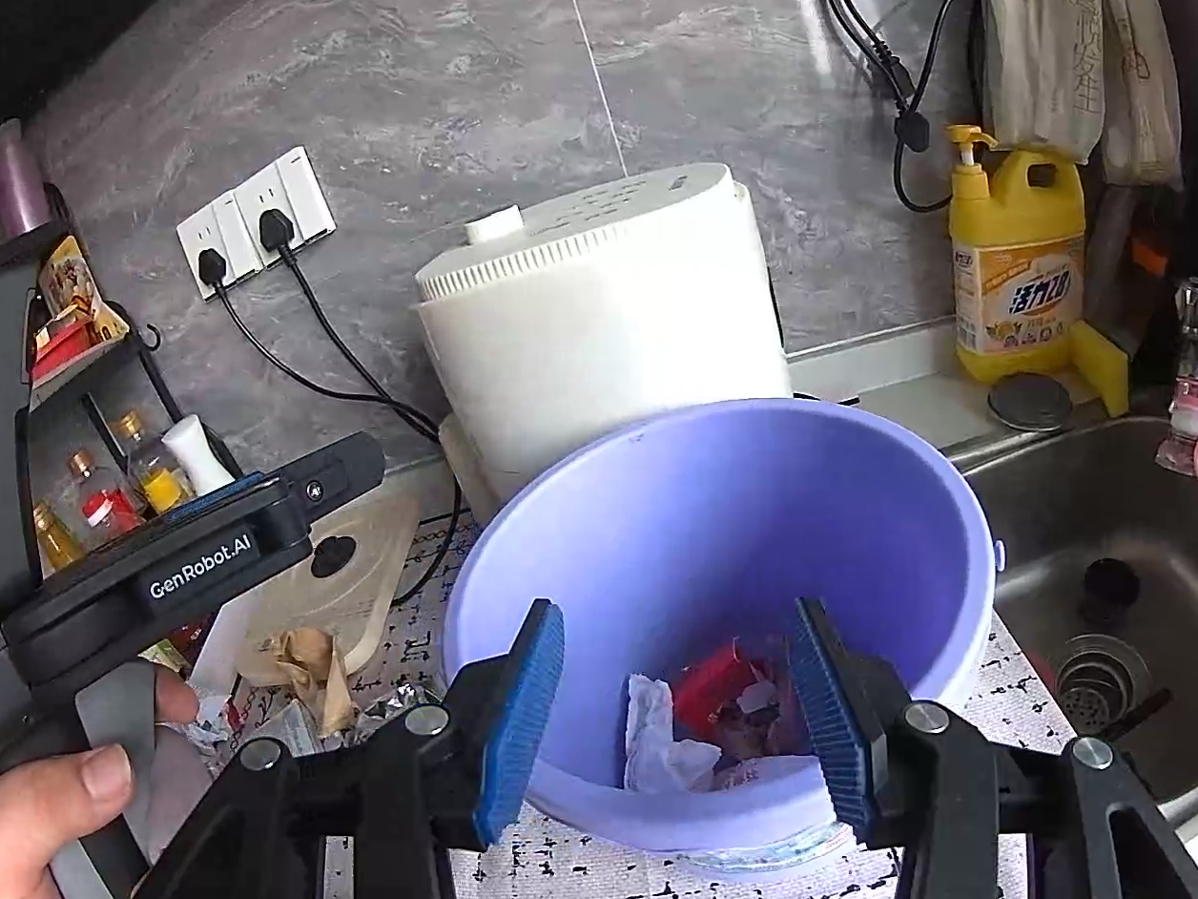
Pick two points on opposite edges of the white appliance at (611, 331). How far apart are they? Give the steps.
Actual span ≈ 19.0 cm
Edge pixels: (438, 377), (769, 291)
Apparent span = sqrt((769 - 438)^2 + (377 - 291)^2) = 342 px
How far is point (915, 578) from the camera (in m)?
0.222
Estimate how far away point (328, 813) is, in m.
0.061
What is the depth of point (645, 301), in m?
0.268
